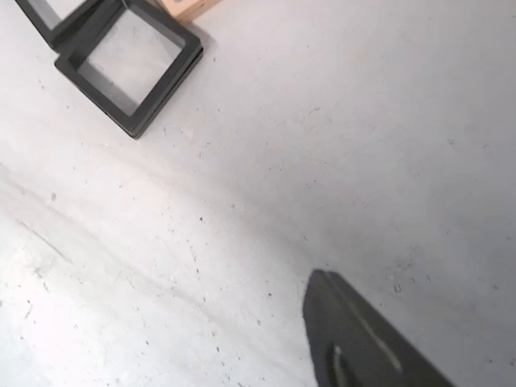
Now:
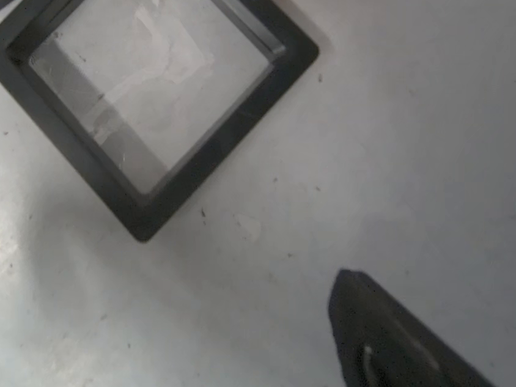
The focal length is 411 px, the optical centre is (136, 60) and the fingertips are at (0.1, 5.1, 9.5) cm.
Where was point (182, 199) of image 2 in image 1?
[150, 118]
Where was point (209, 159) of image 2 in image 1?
[157, 93]
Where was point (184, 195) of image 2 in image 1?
[151, 114]
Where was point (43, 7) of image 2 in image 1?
[80, 43]
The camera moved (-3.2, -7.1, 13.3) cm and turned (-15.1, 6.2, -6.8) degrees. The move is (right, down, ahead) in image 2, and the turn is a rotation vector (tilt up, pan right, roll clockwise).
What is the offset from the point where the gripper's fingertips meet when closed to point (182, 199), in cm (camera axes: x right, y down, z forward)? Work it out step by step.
Same point in image 1: (150, 118)
Lens distortion: small
With the camera's turn undone = (150, 118) rotated by (15.1, -6.2, 6.8) degrees = (105, 8)
Disparity in y = 8 − 199 = -191 px
Pixels from centre = 8 − 60 = -52 px
Depth = (focal length × move down − pixels from centre × move ahead) / disparity = (411 × (-7.1) − (-52) × 13.3) / (-191) = (-2918.1 − (-691.6)) / (-191) = -2226.5 / (-191) = 11.7 cm
Right of the camera ≈ 1.3 cm
Down from the camera ≈ 3.7 cm
Offset = (right, down, depth) − fingertips = (1.3, 3.7, 11.7) − (0.1, 5.1, 9.5) = (1.2, -1.4, 2.2) cm
Would the fingertips close on that exact spot? no
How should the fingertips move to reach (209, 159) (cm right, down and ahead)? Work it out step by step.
Same point in image 1: (157, 93)
Lens distortion: small
With the camera's turn undone = (157, 93) rotated by (15.1, -6.2, 6.8) degrees = (115, -16)
Disparity in y = -16 − 159 = -175 px
Pixels from centre = -16 − 60 = -76 px
Depth = (focal length × move down − pixels from centre × move ahead) / disparity = (411 × (-7.1) − (-76) × 13.3) / (-175) = (-2918.1 − (-1010.8)) / (-175) = -1907.3 / (-175) = 10.9 cm
Right of the camera = (x − centre x) × depth / focal length = (209 − 136) × 10.9 / 411 = 1.9 cm
Down from the camera = (y − centre y) × depth / focal length = (159 − 60) × 10.9 / 411 = 2.6 cm
Offset = (right, down, depth) − fingertips = (1.9, 2.6, 10.9) − (0.1, 5.1, 9.5) = (1.8, -2.5, 1.4) cm
Would the fingertips close on that exact spot? no
